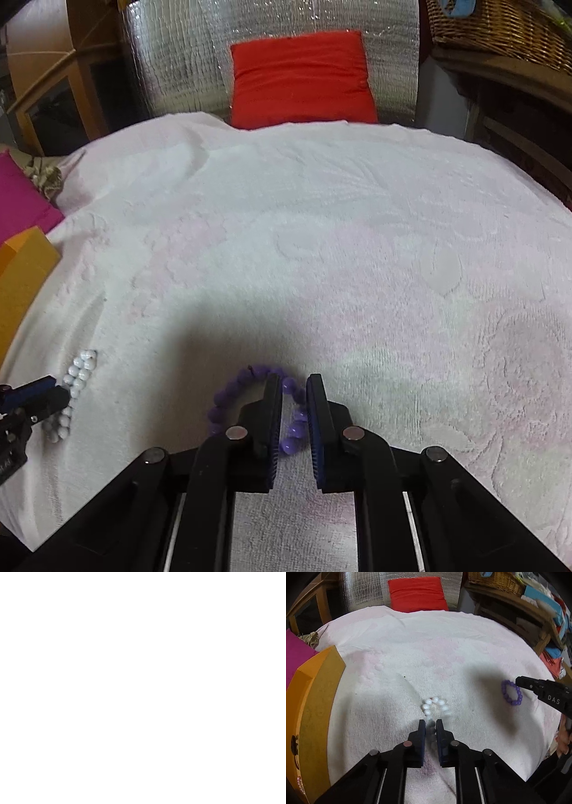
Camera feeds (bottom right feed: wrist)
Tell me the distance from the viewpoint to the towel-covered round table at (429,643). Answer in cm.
About 23.8 cm

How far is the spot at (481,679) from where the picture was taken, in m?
About 0.185 m

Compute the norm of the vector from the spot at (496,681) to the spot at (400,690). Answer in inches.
About 7.1 in

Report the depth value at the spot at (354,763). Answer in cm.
About 9.8 cm

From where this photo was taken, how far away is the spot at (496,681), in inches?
About 7.3 in

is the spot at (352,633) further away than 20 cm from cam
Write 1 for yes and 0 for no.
1

